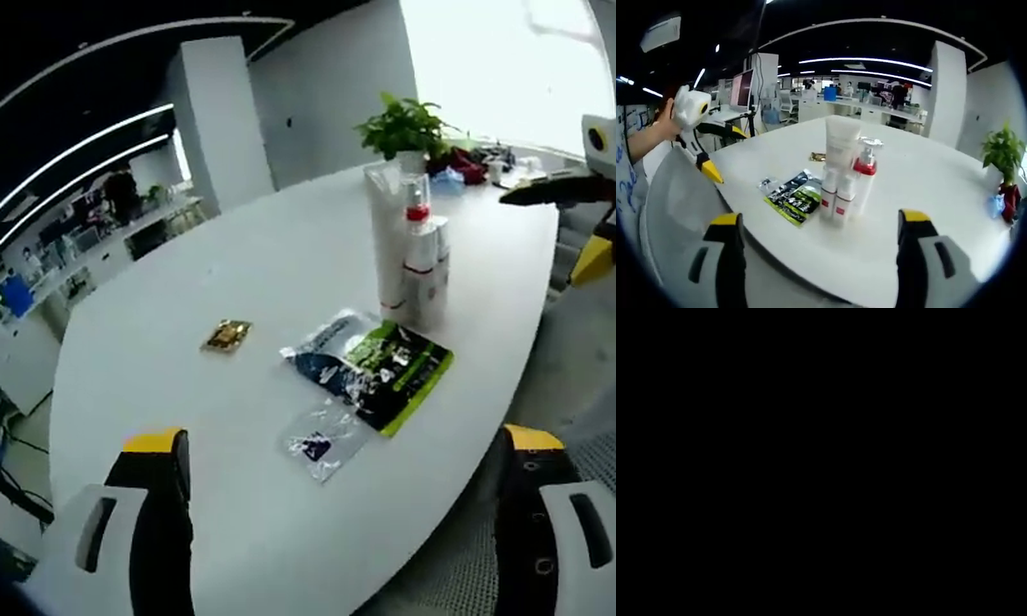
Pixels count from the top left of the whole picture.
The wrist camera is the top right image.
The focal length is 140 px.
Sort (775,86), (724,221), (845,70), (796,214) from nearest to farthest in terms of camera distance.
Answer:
1. (724,221)
2. (796,214)
3. (775,86)
4. (845,70)

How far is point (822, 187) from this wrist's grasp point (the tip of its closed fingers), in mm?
90

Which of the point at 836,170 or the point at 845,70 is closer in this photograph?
the point at 836,170

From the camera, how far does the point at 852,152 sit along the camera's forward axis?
0.21m

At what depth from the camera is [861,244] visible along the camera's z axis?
19.3 centimetres

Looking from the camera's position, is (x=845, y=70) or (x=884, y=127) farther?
(x=845, y=70)

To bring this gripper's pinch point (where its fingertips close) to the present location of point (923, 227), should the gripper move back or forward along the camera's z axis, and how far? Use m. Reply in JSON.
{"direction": "back", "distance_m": 0.071}

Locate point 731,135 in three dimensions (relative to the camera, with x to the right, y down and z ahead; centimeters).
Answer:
(-21.7, -4.3, 27.8)

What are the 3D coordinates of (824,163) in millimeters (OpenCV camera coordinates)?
(13, 35, 446)

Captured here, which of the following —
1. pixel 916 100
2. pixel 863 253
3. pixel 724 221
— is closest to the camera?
pixel 724 221

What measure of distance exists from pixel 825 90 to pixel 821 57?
2.52m

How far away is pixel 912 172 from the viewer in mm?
406

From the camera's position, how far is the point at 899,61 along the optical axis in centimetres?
301.8

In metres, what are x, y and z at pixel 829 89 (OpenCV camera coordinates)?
(0.212, -1.469, 2.858)

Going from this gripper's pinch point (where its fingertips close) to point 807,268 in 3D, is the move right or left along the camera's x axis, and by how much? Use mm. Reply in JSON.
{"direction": "left", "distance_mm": 31}

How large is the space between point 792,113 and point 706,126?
11.546ft

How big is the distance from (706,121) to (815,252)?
13.58 inches

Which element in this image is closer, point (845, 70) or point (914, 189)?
point (914, 189)

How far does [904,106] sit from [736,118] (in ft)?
12.58

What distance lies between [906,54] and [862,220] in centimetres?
459.3

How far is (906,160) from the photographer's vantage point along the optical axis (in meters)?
0.49

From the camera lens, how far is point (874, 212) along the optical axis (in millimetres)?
261

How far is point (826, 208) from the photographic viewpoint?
0.746 feet

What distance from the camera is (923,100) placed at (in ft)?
12.75

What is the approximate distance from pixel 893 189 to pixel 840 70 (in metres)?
5.75

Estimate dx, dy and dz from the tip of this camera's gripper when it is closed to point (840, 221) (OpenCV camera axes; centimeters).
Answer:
(2.4, 6.8, 9.3)

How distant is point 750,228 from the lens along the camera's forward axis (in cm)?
20.7
